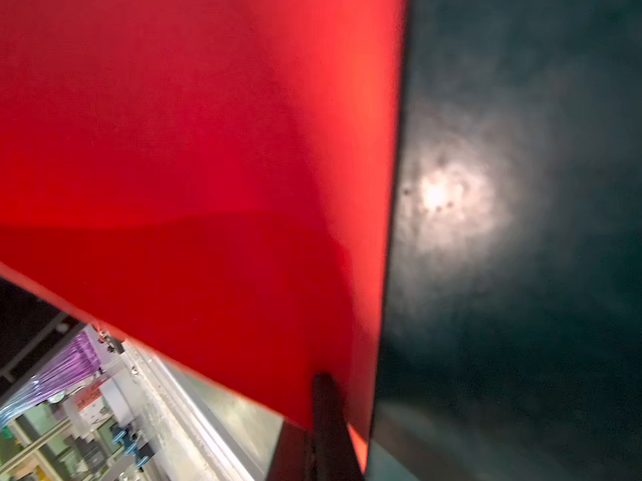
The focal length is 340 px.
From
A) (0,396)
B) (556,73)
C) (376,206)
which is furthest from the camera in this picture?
(0,396)

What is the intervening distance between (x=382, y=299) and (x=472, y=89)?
37 millimetres

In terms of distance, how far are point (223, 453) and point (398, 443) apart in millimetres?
194

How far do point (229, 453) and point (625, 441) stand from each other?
221 mm

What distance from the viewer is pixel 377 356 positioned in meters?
0.072

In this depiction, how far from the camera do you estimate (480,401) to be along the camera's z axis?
0.059m

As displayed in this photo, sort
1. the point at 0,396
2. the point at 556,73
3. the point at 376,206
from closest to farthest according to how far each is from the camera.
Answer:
the point at 556,73
the point at 376,206
the point at 0,396

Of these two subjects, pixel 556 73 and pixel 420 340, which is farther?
pixel 420 340

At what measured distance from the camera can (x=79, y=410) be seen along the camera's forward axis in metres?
0.715

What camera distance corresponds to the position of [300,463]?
70 millimetres

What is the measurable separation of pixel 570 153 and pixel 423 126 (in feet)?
0.053

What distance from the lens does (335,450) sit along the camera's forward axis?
72 millimetres

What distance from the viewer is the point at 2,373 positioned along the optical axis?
0.253 feet

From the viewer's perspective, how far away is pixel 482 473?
6.7 cm

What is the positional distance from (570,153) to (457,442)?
54mm

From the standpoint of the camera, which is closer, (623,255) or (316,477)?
(623,255)

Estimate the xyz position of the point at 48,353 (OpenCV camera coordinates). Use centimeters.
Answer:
(-7.0, 2.7, 8.5)

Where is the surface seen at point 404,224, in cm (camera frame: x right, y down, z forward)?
(1.3, -0.3, 5.3)

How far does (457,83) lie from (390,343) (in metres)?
0.046

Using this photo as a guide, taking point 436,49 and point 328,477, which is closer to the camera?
point 436,49

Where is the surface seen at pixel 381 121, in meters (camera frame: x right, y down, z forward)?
(0.009, -0.016, 0.047)

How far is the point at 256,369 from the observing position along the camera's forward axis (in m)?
0.087

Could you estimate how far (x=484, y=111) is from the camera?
0.039 m
